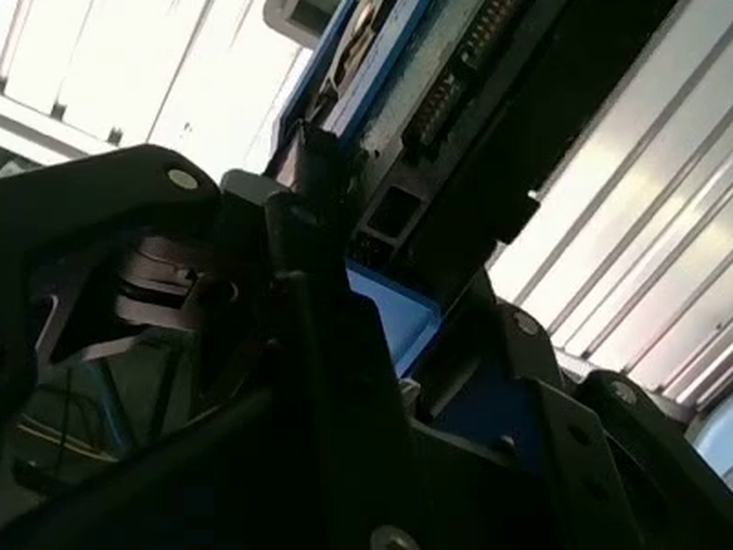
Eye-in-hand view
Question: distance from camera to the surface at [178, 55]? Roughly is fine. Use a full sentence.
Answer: The distance between the lens and the surface at [178, 55] is 45 centimeters.

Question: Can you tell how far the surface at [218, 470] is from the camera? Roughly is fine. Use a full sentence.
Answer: Looking through the camera, the surface at [218, 470] is about 8 centimeters away.

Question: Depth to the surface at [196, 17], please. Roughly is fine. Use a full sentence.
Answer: The distance between the lens and the surface at [196, 17] is 44 centimeters.

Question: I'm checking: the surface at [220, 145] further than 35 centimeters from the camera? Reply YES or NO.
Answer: YES

